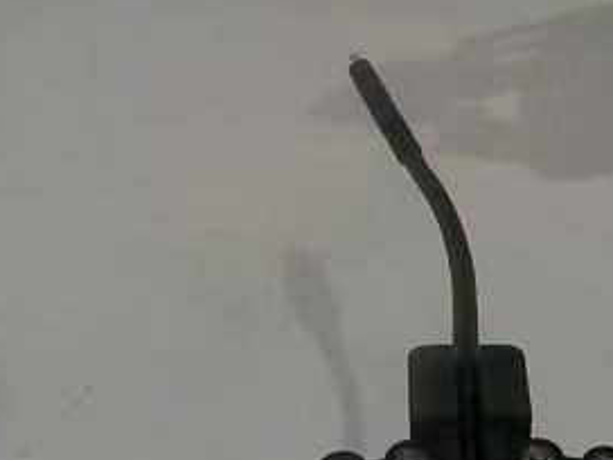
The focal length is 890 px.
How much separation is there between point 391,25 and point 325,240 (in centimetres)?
12.8

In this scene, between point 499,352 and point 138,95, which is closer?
point 499,352

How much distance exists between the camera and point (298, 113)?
36.8 cm

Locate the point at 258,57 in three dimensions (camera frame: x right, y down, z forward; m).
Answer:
(-0.020, -0.074, 0.403)

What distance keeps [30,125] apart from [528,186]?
0.220 metres

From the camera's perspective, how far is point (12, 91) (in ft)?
1.406

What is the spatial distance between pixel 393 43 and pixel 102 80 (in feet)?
0.431

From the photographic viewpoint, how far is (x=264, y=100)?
1.249 ft

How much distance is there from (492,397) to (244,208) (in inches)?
7.60

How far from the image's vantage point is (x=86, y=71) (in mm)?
426

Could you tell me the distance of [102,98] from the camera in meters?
0.409

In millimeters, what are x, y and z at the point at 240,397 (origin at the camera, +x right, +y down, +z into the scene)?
(-20, 52, 275)

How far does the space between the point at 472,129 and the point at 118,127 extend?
150 millimetres

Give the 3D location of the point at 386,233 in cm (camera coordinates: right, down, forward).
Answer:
(2.8, 0.1, 31.0)

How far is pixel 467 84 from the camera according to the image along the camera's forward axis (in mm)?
356

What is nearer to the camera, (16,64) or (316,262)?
(316,262)

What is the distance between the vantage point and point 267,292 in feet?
0.996

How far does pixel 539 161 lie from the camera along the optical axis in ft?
1.032

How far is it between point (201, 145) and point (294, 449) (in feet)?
0.499

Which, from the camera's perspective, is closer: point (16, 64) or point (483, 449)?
point (483, 449)

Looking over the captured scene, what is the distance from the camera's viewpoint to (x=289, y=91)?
0.381 meters

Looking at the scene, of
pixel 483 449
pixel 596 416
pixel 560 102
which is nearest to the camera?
pixel 483 449

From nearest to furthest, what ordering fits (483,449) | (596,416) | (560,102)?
(483,449) → (596,416) → (560,102)
